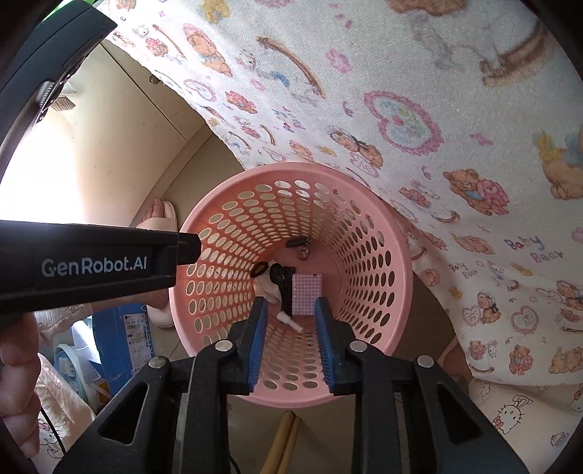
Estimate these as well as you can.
required jaw opening for the pink checked card (cm): 5.1
the blue box at (128, 339) → the pink checked card at (307, 294) length (cm): 39.0
the pink checked card z distance from camera (cm): 38.0
